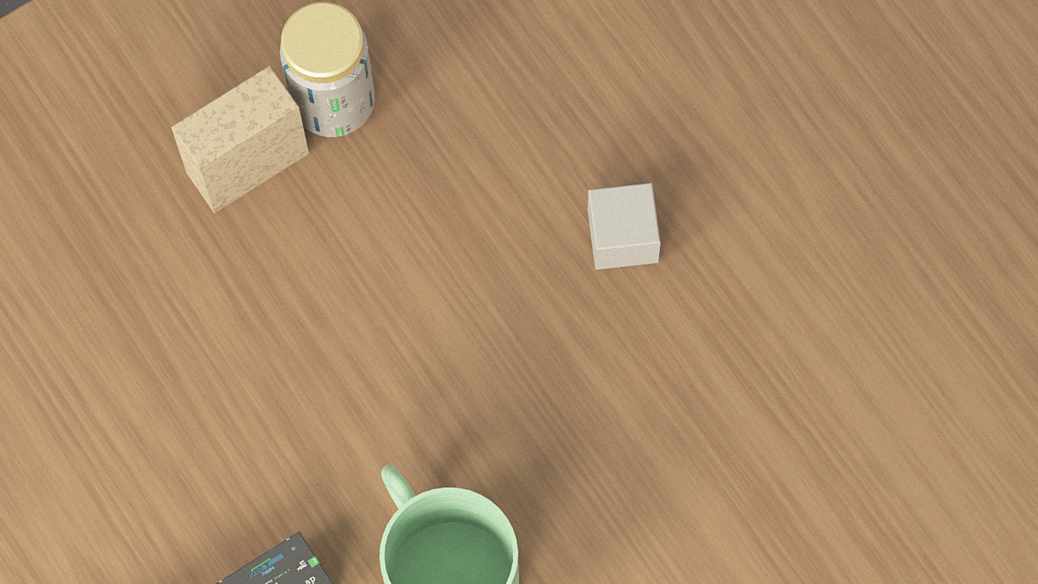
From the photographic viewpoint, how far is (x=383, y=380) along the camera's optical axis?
2019 millimetres

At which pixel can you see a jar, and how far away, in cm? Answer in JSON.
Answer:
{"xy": [328, 69], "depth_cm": 196.8}

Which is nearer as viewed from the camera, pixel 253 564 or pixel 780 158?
pixel 253 564

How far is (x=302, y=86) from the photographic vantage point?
198.8 cm

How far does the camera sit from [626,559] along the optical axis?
1.978 metres

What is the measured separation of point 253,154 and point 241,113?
0.125 ft

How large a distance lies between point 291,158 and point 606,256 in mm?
235

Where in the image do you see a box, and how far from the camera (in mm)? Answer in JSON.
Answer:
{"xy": [241, 138], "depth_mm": 1977}

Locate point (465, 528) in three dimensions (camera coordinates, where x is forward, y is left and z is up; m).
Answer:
(1.981, 0.036, -0.161)

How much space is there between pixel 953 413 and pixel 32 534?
25.07 inches

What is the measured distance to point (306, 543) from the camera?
1946 mm

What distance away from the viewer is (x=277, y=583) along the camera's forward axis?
193.7 cm

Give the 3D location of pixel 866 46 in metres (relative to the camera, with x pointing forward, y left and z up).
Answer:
(2.093, -0.250, 0.177)

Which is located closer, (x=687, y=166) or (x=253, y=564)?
(x=253, y=564)

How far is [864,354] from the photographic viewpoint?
6.632 feet

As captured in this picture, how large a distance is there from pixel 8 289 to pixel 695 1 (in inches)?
20.96

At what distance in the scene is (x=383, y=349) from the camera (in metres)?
2.026

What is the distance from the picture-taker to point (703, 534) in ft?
6.505
